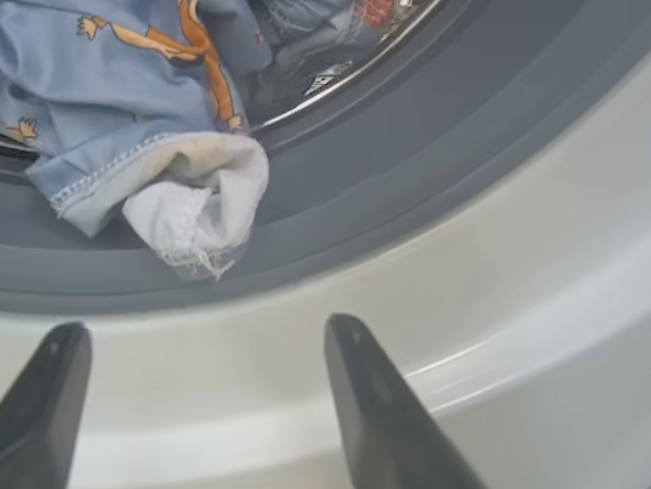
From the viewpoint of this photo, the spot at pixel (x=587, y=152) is 6.8 inches away.
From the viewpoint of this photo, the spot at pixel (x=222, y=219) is 5.9 inches away.
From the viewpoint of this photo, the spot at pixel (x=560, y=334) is 8.0 inches away.
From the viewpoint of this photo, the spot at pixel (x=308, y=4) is 9.1 inches away.
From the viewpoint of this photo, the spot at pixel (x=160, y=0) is 8.0 inches away.
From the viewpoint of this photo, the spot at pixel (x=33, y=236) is 6.6 inches away.
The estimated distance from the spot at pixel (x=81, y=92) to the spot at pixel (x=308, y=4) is 4.0 inches.
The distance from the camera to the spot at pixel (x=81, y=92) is 6.8 inches.
